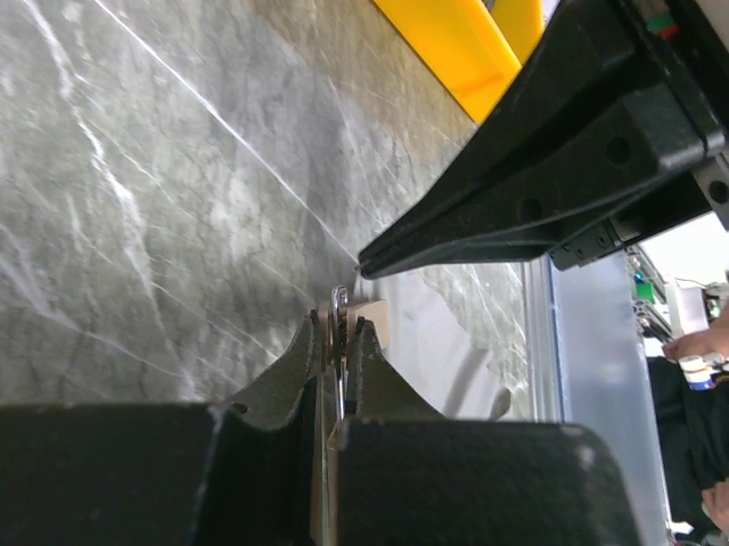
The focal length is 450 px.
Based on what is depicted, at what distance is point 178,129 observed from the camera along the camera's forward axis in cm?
18.1

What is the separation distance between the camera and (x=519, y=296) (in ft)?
1.369

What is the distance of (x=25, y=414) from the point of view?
0.110ft

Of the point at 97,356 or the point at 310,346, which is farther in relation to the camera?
the point at 97,356

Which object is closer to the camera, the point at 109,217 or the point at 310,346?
the point at 310,346

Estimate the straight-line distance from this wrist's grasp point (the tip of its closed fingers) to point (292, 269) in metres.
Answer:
0.073

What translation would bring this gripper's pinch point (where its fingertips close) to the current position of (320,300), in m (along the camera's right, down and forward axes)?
(-0.015, -0.005, 0.075)

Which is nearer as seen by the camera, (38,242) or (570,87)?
(570,87)

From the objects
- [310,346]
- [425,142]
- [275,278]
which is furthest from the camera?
[425,142]

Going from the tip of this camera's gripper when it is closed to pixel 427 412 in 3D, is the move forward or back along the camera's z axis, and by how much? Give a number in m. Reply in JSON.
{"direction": "back", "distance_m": 0.073}

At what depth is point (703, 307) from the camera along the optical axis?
3.256 ft

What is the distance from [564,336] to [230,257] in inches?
16.43

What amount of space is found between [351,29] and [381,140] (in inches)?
2.93

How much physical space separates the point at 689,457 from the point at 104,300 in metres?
1.184

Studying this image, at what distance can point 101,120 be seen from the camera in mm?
158

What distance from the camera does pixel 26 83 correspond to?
0.467ft

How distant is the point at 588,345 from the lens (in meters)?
0.553

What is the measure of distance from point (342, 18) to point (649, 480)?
0.772 m

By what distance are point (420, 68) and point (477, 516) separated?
36.8 centimetres

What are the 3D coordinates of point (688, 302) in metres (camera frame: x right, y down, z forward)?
(0.741, 0.060, 1.003)

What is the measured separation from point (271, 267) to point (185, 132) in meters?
0.067

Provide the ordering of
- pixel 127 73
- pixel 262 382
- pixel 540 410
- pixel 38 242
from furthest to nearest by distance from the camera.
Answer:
pixel 540 410
pixel 127 73
pixel 38 242
pixel 262 382

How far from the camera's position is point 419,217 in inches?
6.56

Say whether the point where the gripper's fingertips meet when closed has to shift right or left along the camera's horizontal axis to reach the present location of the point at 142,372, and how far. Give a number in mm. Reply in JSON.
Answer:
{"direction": "left", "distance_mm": 71}

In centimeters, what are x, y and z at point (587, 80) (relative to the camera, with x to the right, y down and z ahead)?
(5.7, -4.9, 11.1)

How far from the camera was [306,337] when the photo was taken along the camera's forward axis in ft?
0.394

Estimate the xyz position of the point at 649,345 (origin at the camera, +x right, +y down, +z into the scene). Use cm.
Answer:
(65.2, 15.8, 100.3)
